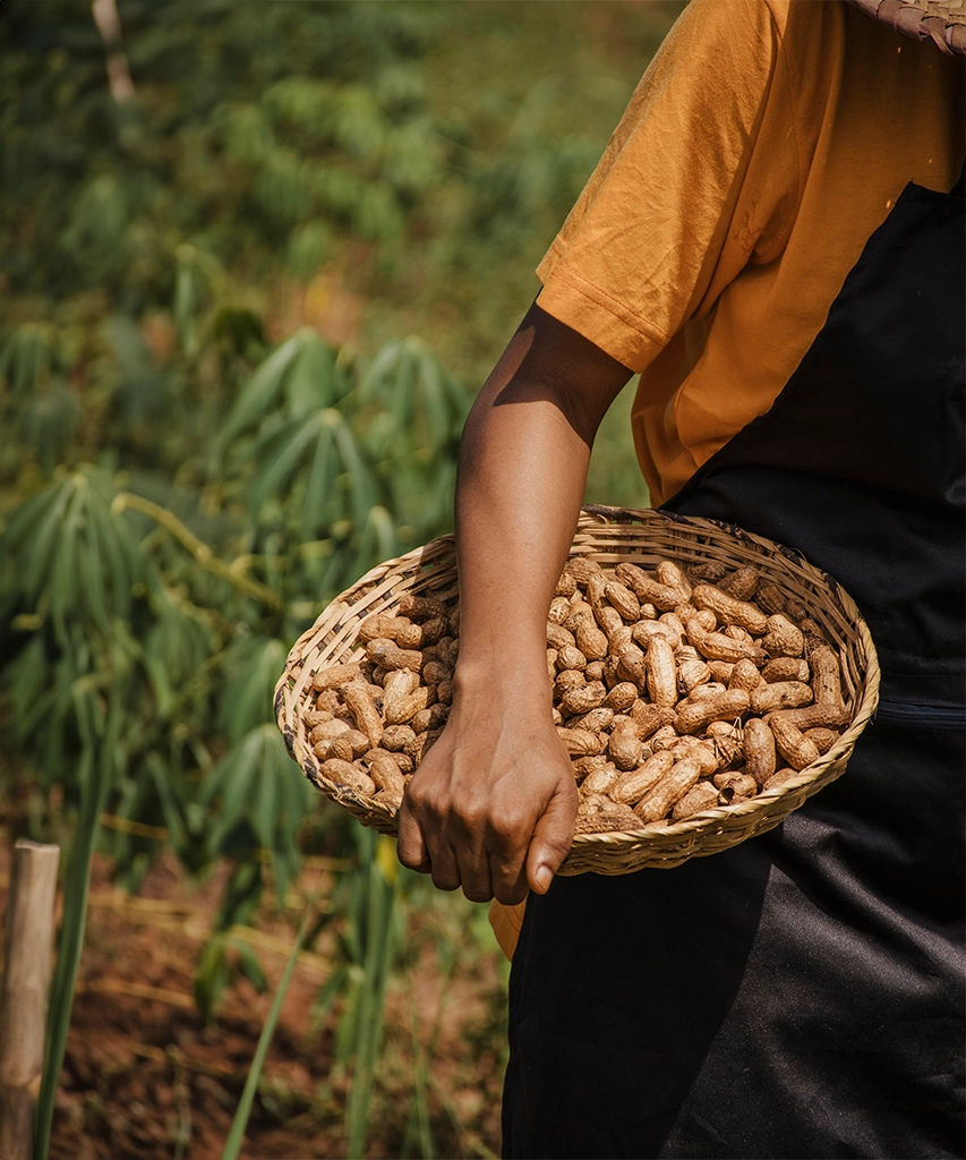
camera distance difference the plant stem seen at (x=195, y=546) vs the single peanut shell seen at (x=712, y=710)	59.8 centimeters
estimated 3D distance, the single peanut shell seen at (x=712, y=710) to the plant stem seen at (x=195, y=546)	74.1 centimeters
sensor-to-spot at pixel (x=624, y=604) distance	122.9 centimeters
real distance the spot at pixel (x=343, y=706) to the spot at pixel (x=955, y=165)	51.1 centimeters
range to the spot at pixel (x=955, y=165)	111.5 centimeters
